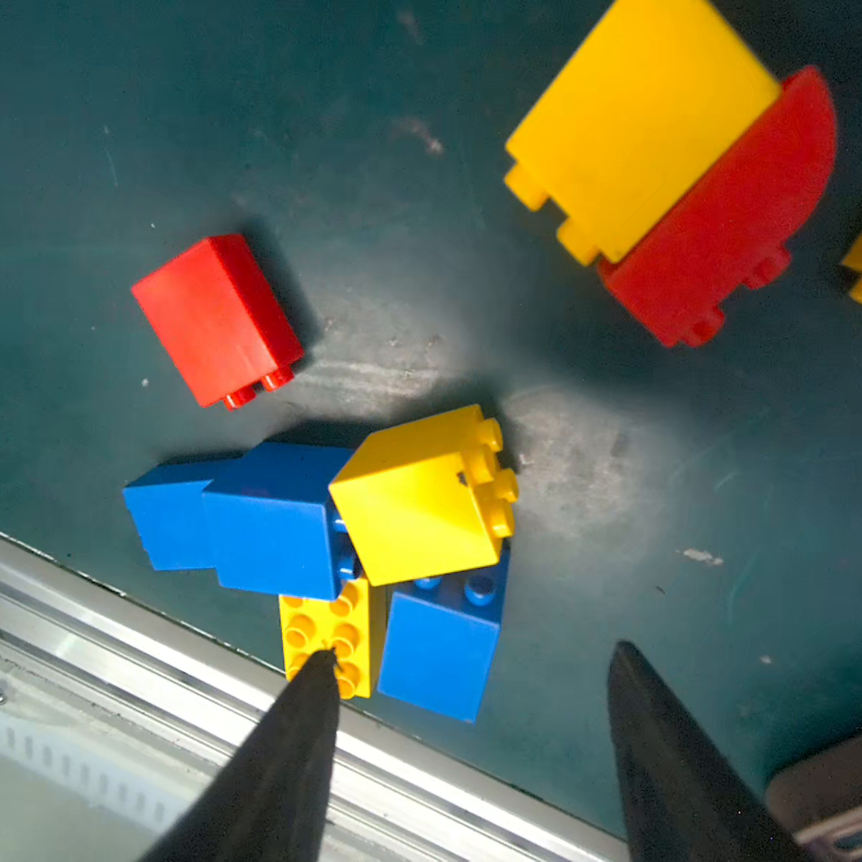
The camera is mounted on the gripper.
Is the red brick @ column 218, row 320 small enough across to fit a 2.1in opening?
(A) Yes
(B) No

(A) Yes

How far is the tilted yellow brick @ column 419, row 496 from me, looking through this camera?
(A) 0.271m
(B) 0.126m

(B) 0.126m

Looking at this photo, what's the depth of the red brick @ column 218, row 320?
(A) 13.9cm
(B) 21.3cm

(A) 13.9cm

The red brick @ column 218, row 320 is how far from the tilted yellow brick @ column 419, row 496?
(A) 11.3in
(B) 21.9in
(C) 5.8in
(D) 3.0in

(D) 3.0in

